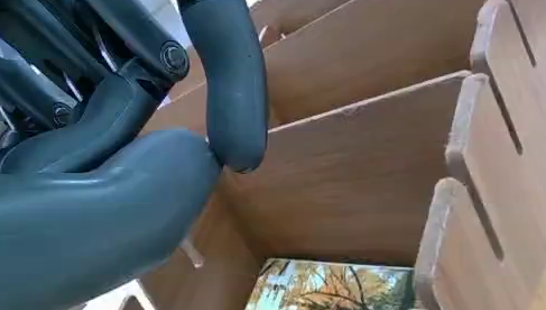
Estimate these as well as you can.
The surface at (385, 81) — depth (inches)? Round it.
Approximately 7 inches.
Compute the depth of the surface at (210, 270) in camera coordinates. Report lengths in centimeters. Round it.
Depth: 16 centimeters.
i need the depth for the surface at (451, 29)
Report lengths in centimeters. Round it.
The camera is 15 centimeters from the surface at (451, 29).
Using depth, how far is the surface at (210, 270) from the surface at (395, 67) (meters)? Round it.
Roughly 0.09 meters in a straight line.
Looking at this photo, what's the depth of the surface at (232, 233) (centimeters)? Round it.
It's roughly 17 centimeters from the lens.
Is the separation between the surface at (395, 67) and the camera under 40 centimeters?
Yes
